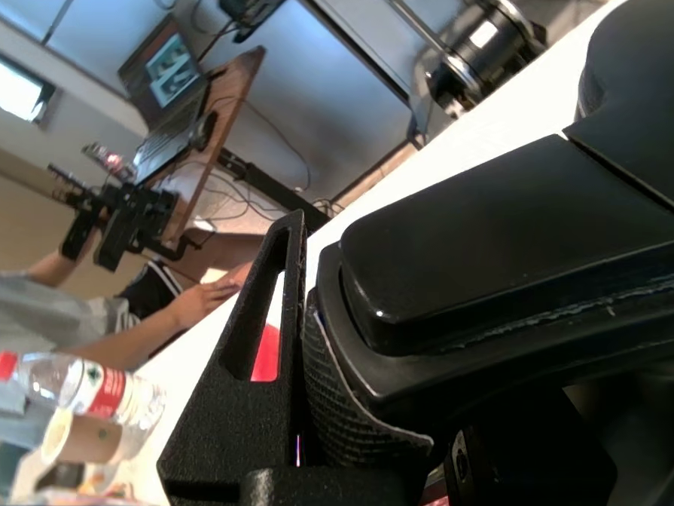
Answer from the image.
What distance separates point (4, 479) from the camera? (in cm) The camera is 103.4 cm from point (4, 479).
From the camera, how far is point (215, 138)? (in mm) Estimated at 1136 mm.
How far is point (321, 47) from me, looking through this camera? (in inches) The camera is 64.0 in from point (321, 47).
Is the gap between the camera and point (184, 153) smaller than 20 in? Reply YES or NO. NO.
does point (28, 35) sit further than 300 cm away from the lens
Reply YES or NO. NO.
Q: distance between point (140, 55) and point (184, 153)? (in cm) They're about 43.4 cm apart.
